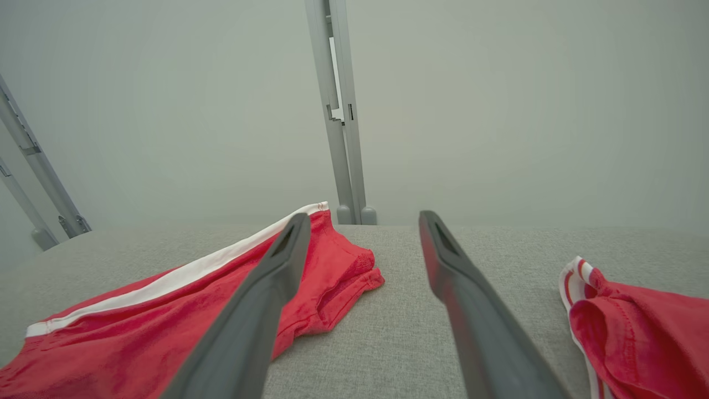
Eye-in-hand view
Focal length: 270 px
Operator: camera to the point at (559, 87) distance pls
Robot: ~521mm
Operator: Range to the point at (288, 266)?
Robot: ~83mm
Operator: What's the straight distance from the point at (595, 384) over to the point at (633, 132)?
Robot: ~599mm
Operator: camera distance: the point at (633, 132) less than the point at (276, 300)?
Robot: No
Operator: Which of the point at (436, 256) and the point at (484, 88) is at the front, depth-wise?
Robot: The point at (436, 256)
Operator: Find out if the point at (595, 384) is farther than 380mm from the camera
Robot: No
